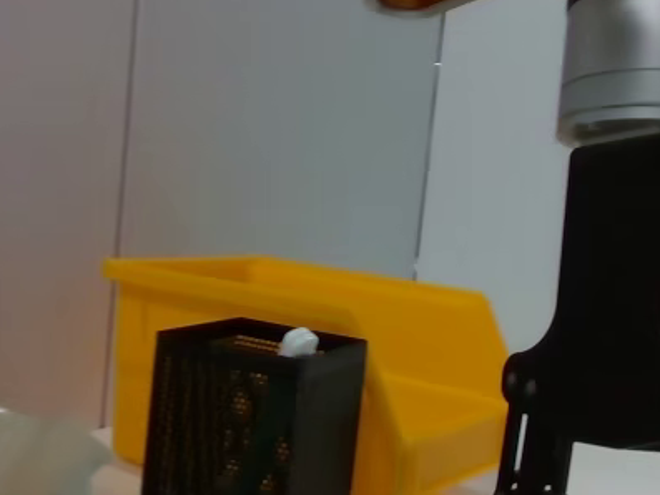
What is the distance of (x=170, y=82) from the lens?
0.691 m

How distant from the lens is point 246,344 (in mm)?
500

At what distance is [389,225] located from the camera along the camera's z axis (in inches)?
37.86

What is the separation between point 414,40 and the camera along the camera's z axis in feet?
3.131

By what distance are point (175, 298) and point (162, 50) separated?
195mm

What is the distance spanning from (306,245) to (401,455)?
1.264ft

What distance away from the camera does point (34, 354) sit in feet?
2.051

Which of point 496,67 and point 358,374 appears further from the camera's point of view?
point 496,67

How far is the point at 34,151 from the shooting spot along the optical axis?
1.981 ft

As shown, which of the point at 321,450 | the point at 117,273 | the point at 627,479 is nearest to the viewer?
the point at 321,450

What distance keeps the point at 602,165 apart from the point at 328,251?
0.570 metres

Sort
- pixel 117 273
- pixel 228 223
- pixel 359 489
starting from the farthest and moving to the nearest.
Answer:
1. pixel 228 223
2. pixel 117 273
3. pixel 359 489

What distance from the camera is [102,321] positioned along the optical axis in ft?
2.193

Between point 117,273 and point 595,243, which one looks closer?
point 595,243

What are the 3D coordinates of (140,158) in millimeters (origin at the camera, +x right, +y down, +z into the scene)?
(-126, -59, 677)

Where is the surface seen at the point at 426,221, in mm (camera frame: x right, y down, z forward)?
(96, -26, 1008)

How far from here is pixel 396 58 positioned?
930 millimetres

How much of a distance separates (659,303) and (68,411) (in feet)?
1.479

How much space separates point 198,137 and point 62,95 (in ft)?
0.412

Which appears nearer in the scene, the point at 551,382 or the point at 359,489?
the point at 551,382

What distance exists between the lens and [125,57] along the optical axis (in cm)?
65.4

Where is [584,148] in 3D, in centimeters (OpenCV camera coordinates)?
(8.2, -3.2, 32.6)

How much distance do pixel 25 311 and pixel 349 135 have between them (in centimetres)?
36.2
